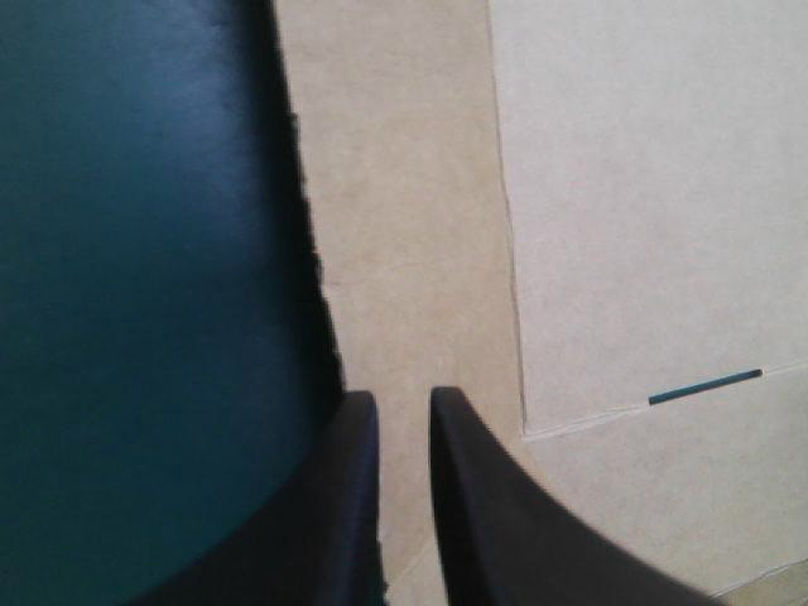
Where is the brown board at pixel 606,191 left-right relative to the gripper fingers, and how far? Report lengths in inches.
3 inches to the right
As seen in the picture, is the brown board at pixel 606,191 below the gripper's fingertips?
no
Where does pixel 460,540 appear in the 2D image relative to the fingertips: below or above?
below
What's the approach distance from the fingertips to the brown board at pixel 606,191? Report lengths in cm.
~14 centimeters
